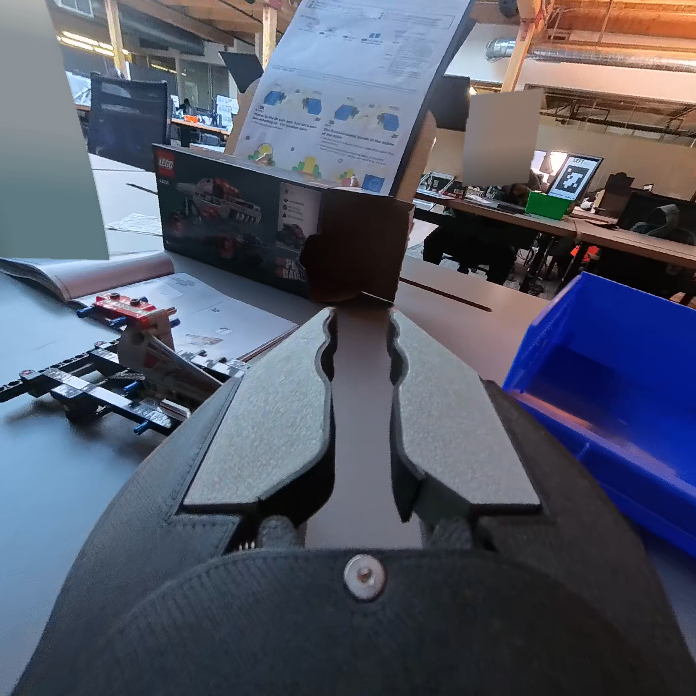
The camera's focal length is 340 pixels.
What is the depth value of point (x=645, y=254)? 53 in.
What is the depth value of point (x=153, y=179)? 38 in.
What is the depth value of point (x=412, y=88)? 20 in.
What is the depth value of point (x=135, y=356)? 7 in.
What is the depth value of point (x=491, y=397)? 3 in.
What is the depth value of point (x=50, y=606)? 6 in.
